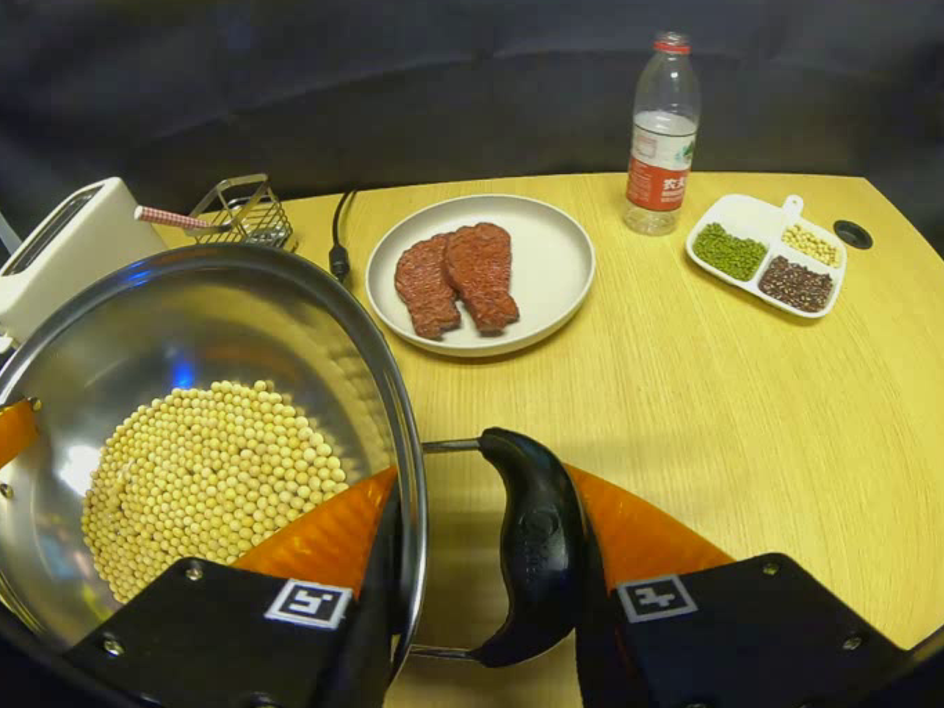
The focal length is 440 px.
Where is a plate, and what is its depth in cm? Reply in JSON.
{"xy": [554, 248], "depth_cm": 42.7}
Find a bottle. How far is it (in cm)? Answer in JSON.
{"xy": [665, 112], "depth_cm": 33.7}
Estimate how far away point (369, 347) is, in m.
0.143
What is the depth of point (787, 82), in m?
0.394
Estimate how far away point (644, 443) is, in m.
0.275
